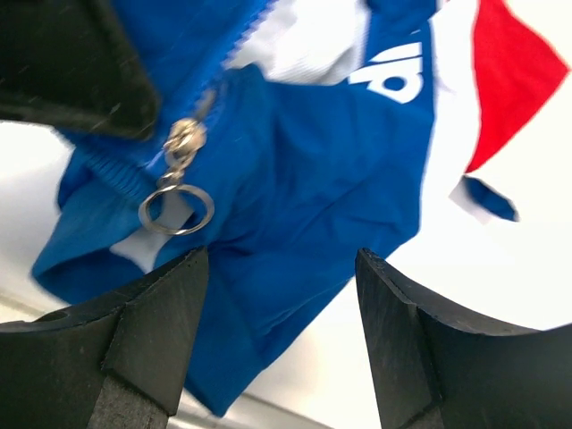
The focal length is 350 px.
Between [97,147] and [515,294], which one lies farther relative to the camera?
[515,294]

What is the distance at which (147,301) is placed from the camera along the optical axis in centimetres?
8.8

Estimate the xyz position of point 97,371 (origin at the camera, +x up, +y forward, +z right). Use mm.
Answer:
(-31, 67, -38)

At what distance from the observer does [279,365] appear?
25.6 centimetres

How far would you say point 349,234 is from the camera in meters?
0.246

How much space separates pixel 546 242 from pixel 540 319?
8.4cm

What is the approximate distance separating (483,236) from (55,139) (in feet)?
1.201

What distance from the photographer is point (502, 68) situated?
293 mm

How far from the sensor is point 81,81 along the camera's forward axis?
0.248ft

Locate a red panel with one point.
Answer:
[509, 80]

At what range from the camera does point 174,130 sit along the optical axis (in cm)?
9.9

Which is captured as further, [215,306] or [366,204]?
[366,204]

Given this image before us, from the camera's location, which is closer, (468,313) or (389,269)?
(468,313)

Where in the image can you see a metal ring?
(177, 207)

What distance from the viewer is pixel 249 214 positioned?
20.4 centimetres

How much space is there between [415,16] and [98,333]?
1.095ft

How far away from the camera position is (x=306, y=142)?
0.671 ft

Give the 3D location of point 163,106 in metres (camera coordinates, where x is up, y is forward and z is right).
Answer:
(0.029, 0.097, -0.036)

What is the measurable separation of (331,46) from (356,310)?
20.7 centimetres
